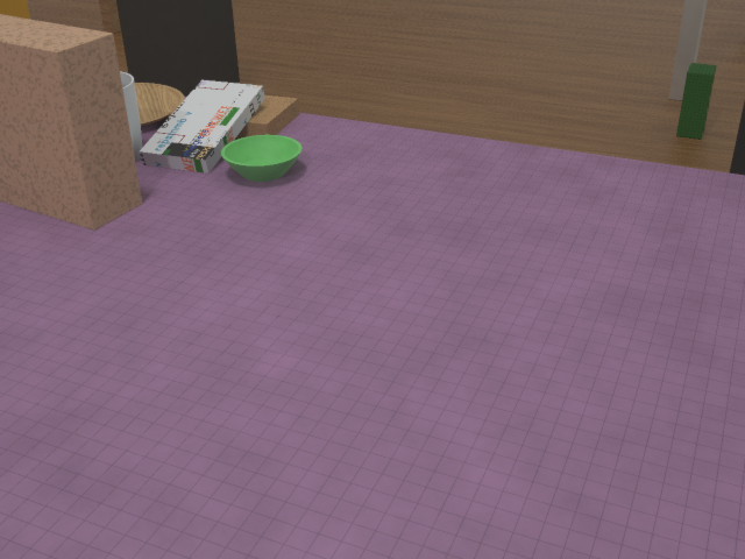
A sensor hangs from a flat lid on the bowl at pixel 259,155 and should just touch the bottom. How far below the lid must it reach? about 2.1 cm
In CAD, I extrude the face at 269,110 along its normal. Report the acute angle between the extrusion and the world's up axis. about 0 deg
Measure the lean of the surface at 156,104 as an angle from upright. about 88 deg
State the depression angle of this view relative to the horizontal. about 31 deg
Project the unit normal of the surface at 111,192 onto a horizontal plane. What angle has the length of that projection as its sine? about 90 deg
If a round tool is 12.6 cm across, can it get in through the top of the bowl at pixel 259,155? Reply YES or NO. NO
